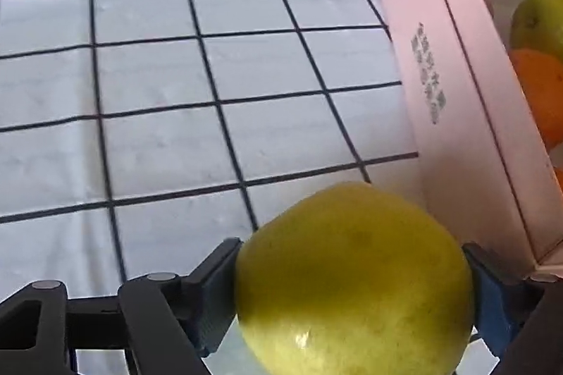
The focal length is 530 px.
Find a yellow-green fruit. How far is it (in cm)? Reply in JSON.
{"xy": [353, 289], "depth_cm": 10.3}
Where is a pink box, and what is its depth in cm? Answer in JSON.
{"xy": [490, 165], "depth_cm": 16.8}
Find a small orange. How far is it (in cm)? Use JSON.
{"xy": [545, 79], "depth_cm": 21.5}
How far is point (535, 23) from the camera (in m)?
0.25
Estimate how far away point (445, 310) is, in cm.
10.7
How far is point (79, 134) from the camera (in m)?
0.18
